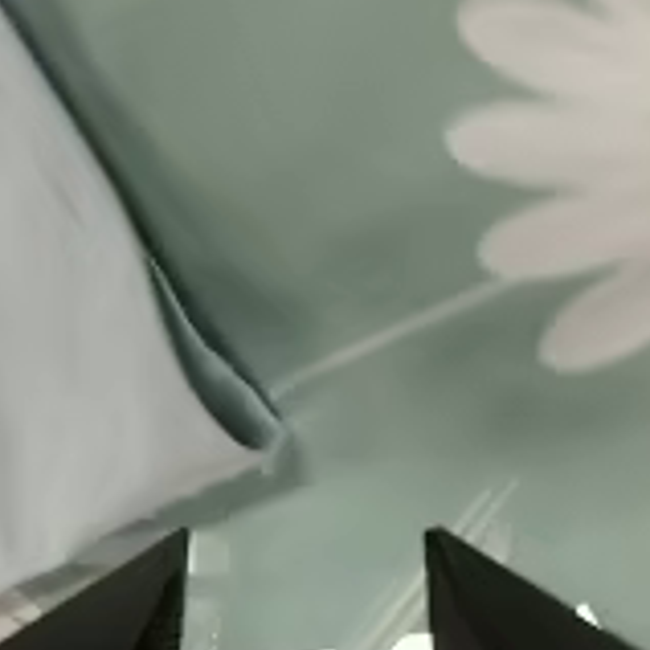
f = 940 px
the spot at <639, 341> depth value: 173 mm
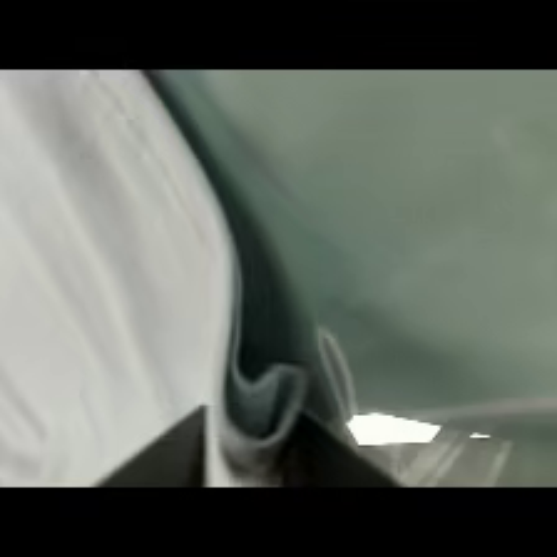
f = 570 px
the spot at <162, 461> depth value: 144 mm
